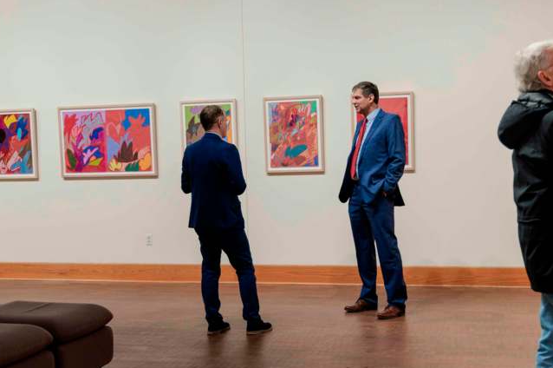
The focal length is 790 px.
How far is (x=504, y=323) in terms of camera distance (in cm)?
617

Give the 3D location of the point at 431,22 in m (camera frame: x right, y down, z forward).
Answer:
(1.56, -1.63, 7.97)

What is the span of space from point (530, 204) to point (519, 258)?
4.82 meters

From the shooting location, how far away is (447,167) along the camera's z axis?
7.98 metres

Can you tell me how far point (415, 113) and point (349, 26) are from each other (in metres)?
1.13

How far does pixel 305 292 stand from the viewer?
25.8ft

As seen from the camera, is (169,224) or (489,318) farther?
(169,224)

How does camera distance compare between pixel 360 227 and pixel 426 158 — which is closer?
pixel 360 227

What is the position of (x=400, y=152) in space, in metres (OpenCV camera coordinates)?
(1.00, -0.26, 6.40)

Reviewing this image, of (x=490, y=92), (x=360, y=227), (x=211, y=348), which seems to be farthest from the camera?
(x=490, y=92)

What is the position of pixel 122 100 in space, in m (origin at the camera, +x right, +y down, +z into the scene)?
(-1.71, -0.93, 8.85)

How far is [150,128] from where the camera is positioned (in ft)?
28.7

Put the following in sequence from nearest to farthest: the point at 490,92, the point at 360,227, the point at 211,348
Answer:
the point at 211,348
the point at 360,227
the point at 490,92

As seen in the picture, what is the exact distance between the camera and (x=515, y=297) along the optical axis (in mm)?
7225

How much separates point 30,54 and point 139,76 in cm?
136

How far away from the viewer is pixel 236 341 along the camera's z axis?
5831mm

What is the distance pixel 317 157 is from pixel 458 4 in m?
2.09

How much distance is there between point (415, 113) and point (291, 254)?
1.99 meters

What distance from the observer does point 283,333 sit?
6.04 m

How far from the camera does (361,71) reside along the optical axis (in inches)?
321

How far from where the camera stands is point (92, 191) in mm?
9018

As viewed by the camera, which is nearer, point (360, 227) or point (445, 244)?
point (360, 227)

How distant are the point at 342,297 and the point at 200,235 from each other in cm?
204
